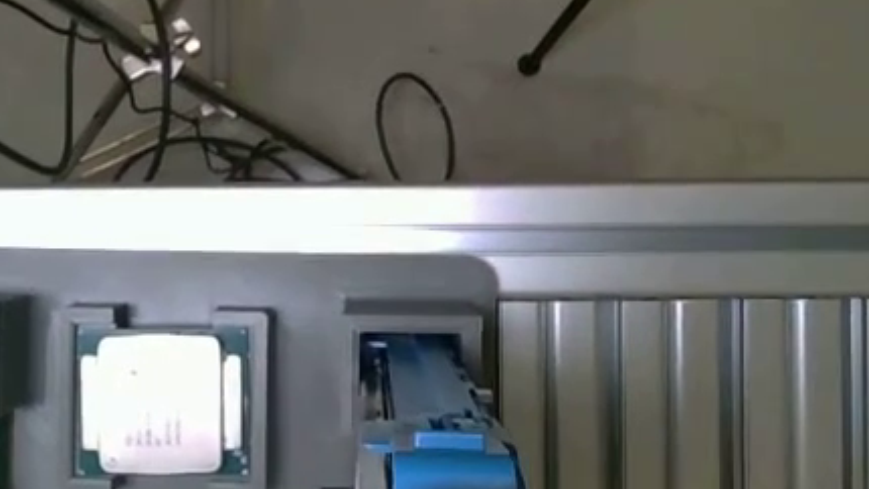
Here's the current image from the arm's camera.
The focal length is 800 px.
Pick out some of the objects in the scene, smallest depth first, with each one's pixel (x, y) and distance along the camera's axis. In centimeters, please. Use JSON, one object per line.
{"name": "black cable", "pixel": [221, 146], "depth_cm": 102.7}
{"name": "black cable", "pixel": [235, 160], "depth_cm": 103.3}

